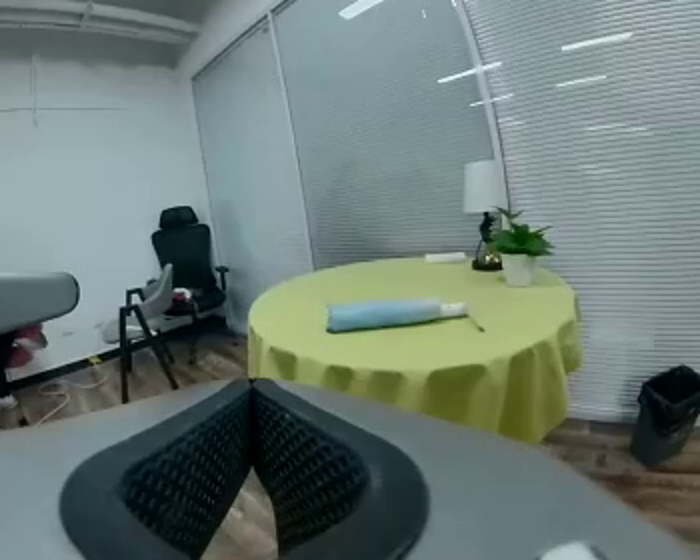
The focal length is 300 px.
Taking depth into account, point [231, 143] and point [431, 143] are one hundred fifty-three centimetres apart.
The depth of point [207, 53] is one hundred eighty-nine centimetres.
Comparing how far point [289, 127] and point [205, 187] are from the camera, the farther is point [205, 187].
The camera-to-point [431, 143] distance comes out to one hundred thirty-six centimetres.
